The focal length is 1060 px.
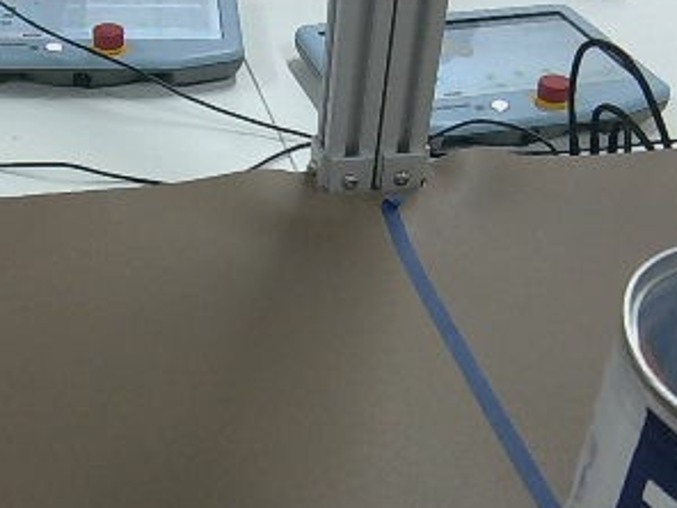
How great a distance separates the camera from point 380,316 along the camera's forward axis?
55.3cm

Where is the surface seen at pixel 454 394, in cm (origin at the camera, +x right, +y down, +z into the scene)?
(5.5, 6.7, 50.8)

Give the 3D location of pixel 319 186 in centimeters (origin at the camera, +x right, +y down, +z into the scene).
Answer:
(-1.2, -4.1, 64.5)

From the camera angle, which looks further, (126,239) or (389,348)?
(126,239)

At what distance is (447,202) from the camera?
64.9 cm

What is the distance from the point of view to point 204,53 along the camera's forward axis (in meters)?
0.981

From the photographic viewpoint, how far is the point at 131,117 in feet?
3.071

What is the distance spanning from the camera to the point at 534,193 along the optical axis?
0.668 m

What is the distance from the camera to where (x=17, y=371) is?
19.48 inches

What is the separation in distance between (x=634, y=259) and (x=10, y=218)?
357mm

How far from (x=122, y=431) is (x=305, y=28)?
0.660m

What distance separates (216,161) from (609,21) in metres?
0.530

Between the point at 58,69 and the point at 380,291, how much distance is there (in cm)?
50.6

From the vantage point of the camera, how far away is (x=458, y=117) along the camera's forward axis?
906mm

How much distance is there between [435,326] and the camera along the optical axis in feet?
1.802

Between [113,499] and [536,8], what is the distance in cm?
82.7

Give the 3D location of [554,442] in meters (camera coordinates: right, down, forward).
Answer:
(0.098, 0.086, 0.487)

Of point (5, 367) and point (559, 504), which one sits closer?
point (559, 504)

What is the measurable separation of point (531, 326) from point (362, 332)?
0.292ft

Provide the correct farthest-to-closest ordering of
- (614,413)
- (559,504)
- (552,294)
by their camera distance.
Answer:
(552,294)
(559,504)
(614,413)

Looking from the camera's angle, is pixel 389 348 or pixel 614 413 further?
pixel 389 348

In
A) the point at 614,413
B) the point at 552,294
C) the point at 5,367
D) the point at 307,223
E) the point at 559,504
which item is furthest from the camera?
the point at 307,223

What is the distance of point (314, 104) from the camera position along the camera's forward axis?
0.983m
